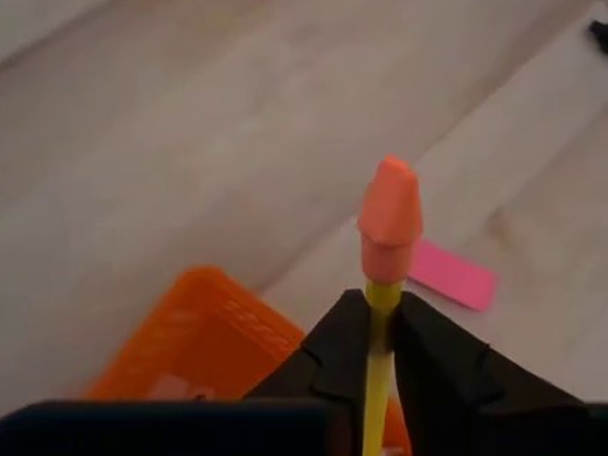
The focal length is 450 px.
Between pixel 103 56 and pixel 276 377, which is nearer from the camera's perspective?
pixel 276 377

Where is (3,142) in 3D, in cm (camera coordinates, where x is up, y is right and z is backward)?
(3.4, -11.9, -18.9)

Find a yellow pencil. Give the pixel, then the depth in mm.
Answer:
(380, 292), 93 mm

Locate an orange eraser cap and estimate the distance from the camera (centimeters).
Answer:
(391, 215), 8.7 centimeters

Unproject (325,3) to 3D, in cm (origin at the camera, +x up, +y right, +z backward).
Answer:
(11.1, 1.1, -22.4)

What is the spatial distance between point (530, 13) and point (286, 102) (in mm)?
160

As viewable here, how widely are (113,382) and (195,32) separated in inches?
6.06

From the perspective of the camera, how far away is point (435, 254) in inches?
8.93

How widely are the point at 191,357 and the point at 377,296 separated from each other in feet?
0.43

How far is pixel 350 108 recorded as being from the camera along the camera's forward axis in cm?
22.5

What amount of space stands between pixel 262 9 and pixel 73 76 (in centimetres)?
8.9

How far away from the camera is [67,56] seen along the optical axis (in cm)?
19.6

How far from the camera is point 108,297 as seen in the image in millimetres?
196

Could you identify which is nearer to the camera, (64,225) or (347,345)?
(347,345)

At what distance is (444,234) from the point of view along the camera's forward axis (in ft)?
0.77

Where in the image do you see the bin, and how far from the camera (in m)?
(195, 352), 0.199 m

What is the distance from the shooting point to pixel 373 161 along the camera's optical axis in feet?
0.74

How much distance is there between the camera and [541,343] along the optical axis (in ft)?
0.81

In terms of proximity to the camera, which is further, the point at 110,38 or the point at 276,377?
the point at 110,38

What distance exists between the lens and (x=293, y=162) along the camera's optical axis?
21.7 cm
